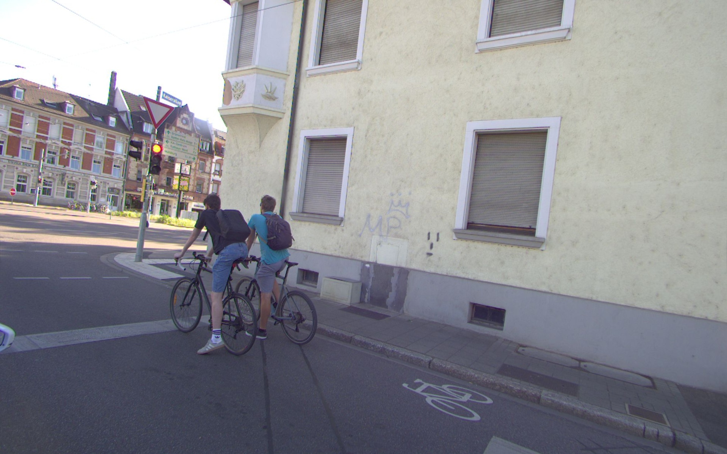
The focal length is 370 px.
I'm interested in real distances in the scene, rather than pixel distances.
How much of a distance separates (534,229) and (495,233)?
65 centimetres

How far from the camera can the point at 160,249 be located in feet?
47.5

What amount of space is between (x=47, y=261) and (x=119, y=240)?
23.6ft

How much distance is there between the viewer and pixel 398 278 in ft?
24.0

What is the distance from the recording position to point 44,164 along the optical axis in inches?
1828

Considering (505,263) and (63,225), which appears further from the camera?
(63,225)

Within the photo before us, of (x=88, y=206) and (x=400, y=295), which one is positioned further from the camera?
(x=88, y=206)

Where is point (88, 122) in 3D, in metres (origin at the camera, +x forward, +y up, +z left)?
(49.70, 14.72, 36.88)

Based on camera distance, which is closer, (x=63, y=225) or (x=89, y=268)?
(x=89, y=268)

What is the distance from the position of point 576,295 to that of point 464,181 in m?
2.56

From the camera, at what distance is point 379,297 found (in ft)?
24.5

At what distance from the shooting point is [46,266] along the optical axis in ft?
26.3

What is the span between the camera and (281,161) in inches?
363

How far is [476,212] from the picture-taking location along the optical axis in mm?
6818

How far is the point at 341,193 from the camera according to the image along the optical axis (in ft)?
27.0

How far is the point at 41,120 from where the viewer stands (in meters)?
45.8

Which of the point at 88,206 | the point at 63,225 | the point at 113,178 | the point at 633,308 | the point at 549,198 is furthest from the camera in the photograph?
the point at 113,178

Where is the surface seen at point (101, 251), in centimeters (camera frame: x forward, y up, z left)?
(1157, -43, 816)

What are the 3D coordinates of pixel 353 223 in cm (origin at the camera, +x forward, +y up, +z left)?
(801, 30, 25)

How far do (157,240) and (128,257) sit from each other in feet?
24.4

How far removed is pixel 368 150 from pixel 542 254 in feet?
12.9

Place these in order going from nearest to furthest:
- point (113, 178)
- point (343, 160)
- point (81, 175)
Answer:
point (343, 160)
point (81, 175)
point (113, 178)

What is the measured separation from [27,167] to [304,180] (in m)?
53.7
